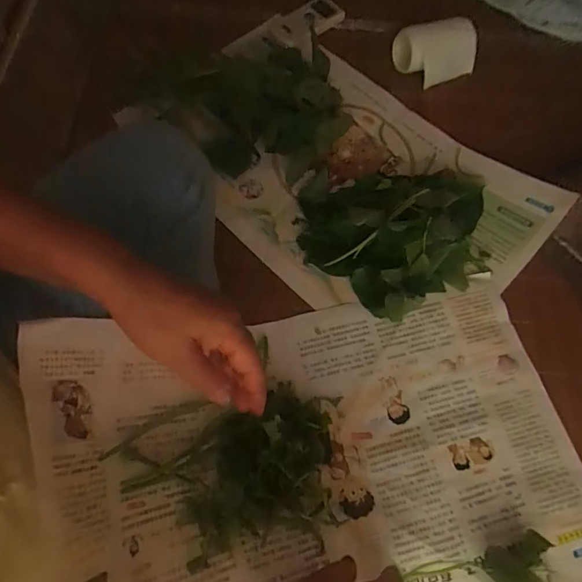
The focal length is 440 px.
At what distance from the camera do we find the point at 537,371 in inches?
20.45

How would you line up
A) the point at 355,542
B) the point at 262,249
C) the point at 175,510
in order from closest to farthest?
the point at 175,510, the point at 355,542, the point at 262,249

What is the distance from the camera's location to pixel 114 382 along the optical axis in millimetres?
378

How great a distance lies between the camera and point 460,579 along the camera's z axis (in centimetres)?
42.1

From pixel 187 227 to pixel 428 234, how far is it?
0.291 meters

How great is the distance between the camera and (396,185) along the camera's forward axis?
581 millimetres

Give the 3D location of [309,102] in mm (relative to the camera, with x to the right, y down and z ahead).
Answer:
(29, -290, 670)

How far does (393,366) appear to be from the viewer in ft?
1.667

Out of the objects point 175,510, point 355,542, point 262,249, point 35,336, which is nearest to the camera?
point 35,336

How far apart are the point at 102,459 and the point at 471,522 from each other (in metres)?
0.363

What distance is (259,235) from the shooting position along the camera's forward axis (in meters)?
0.575

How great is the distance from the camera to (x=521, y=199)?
61.5cm

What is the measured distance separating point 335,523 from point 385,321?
22.7cm

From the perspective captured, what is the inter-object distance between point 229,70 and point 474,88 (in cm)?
44.9

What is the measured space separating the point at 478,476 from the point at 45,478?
0.411 m

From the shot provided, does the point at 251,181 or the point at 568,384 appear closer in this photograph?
the point at 568,384

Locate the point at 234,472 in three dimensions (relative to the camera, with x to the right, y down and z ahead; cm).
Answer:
(-5.2, 16.8, 40.4)

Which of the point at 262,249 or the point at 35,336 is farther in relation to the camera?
the point at 262,249

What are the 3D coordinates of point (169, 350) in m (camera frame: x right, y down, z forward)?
(-0.087, 0.043, 0.313)

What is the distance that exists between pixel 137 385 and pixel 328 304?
24.1 centimetres

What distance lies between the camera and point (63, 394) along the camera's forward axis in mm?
344

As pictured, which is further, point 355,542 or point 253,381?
point 355,542

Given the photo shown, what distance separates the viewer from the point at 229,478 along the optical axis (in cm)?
40.1
